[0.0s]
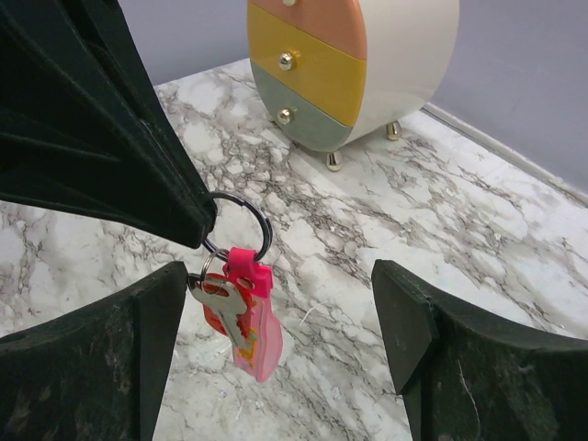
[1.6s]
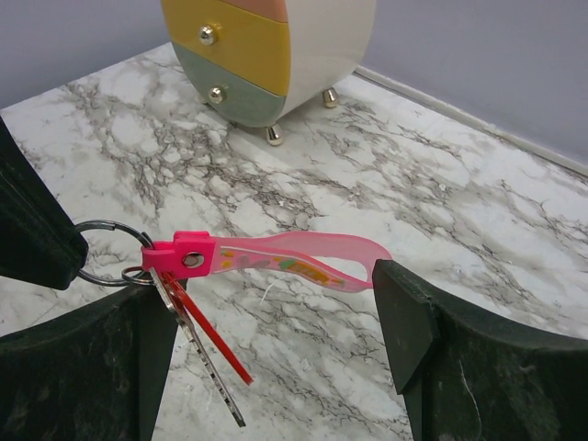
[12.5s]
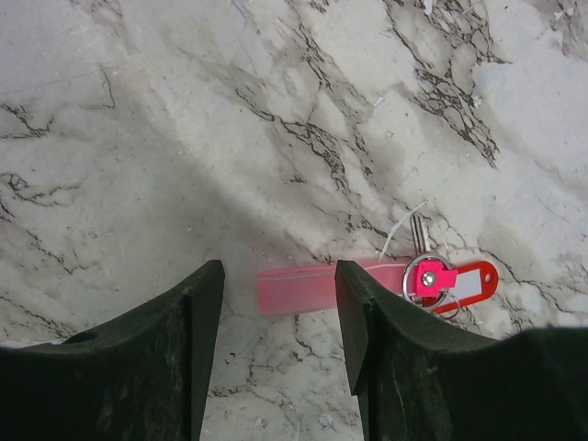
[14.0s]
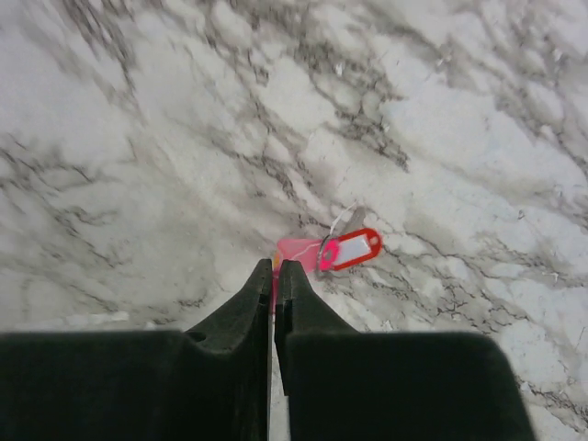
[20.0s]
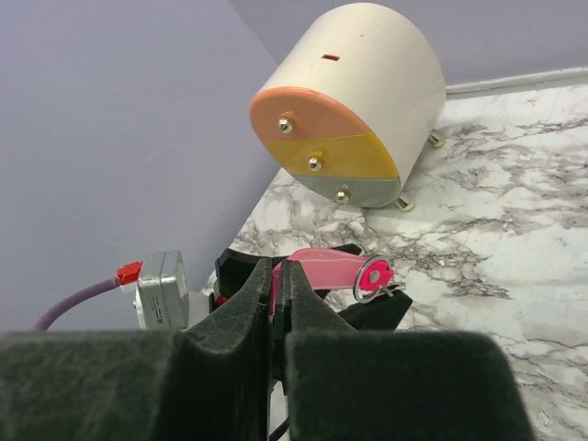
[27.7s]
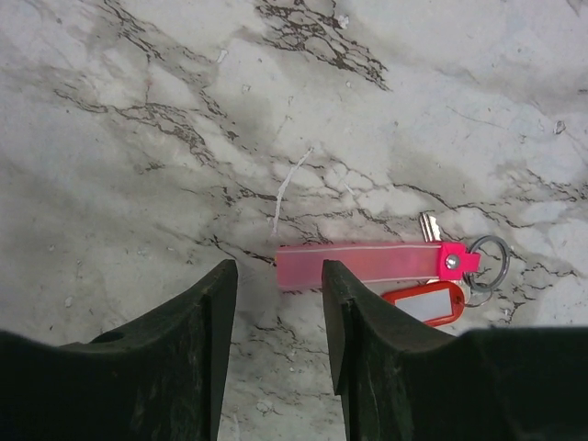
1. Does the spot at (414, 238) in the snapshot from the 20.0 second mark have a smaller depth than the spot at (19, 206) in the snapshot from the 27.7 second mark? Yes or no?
No
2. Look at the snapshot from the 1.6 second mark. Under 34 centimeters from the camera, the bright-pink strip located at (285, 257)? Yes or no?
Yes
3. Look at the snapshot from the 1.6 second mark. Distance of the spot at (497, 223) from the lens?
About 42.1 centimeters
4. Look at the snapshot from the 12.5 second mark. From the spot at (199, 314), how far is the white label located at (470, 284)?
About 15.3 centimeters
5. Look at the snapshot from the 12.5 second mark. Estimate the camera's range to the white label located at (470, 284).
About 19.6 centimeters
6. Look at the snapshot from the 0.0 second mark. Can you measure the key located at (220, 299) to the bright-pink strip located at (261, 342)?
About 3.0 centimeters
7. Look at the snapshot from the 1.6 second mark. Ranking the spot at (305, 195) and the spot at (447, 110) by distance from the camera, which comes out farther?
The spot at (447, 110)
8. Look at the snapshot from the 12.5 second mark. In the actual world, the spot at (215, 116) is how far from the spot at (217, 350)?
About 10.5 centimeters
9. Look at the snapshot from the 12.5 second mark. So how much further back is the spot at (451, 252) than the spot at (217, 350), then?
About 3.1 centimeters
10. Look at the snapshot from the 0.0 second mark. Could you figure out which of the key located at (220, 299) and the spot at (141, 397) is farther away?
The key located at (220, 299)
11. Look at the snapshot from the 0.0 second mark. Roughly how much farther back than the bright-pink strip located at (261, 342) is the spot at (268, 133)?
About 41.9 centimeters
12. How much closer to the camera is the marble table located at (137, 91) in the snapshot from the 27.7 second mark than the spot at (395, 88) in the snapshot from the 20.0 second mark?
28.3 centimeters
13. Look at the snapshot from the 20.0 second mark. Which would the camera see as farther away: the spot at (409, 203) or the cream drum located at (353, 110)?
The spot at (409, 203)
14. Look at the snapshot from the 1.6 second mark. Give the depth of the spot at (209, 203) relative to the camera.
About 43.8 centimeters
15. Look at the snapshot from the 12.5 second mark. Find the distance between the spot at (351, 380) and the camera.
About 11.5 centimeters
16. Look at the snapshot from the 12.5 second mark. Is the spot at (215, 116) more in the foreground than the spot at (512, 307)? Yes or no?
Yes
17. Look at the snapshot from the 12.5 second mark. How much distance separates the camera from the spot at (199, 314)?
About 10.7 centimeters
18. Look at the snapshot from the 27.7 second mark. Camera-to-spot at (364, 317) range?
About 8.5 centimeters
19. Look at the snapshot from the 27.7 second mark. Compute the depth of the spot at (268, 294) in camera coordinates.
About 16.8 centimeters
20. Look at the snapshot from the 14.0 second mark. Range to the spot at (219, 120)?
About 24.8 centimeters
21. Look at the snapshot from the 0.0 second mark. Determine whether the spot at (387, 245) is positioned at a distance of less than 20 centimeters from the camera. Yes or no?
No
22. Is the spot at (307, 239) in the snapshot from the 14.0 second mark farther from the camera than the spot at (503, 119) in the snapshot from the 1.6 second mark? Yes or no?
No
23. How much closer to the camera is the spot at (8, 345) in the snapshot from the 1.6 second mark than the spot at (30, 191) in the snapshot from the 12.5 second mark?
7.7 centimeters
